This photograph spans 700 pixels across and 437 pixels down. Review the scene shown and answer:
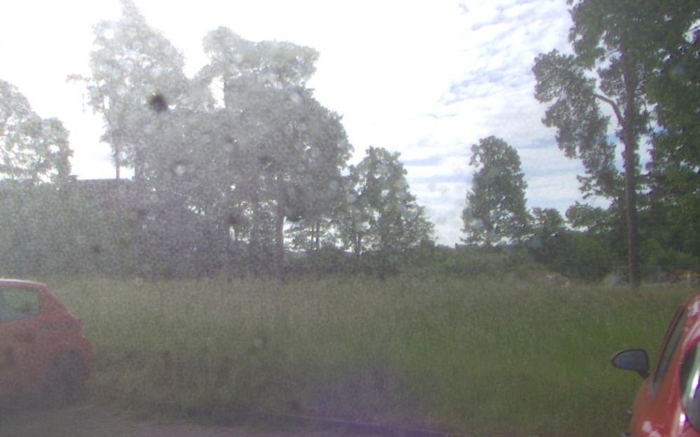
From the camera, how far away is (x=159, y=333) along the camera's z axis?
10.3m

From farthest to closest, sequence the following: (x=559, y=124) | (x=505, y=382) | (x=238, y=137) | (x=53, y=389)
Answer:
(x=238, y=137) → (x=559, y=124) → (x=53, y=389) → (x=505, y=382)

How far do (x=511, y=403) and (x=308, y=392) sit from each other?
2.06m

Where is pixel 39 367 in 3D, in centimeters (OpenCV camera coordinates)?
(-348, 160, 718)

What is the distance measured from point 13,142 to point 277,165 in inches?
1320

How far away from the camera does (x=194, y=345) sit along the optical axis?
876cm

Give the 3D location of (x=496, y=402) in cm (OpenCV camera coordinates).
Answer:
(137, 169, 674)

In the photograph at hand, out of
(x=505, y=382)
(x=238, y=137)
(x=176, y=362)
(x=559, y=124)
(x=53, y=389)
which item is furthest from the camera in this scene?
(x=238, y=137)

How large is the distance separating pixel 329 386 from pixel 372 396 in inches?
19.4

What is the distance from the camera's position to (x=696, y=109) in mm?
26406

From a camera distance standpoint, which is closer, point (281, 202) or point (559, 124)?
point (559, 124)

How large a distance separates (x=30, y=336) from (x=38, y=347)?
6.6 inches

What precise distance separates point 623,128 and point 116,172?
39.4 metres

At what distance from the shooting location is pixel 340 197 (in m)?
51.9

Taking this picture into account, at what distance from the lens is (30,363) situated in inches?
278

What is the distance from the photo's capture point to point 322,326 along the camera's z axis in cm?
794

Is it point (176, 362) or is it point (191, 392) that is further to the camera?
point (176, 362)

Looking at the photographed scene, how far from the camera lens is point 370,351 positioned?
7814 mm

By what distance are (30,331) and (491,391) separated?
4928 mm

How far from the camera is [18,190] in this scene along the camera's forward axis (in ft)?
234

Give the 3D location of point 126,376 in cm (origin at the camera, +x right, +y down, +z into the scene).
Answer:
(-288, 195, 840)

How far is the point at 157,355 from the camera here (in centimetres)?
901

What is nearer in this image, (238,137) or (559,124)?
(559,124)
